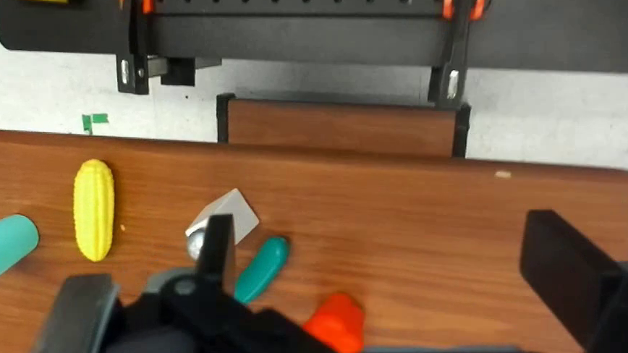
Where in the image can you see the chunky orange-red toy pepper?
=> [340, 325]
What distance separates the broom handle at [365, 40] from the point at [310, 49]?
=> not found
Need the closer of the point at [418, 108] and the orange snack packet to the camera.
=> not in this picture
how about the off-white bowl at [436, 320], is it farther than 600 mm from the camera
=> no off-white bowl in this image
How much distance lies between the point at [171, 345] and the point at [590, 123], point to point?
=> about 1168 mm
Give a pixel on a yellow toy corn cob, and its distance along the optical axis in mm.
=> [94, 211], 456 mm
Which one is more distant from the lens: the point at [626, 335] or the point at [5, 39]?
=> the point at [5, 39]
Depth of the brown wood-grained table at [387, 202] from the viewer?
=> about 425 mm
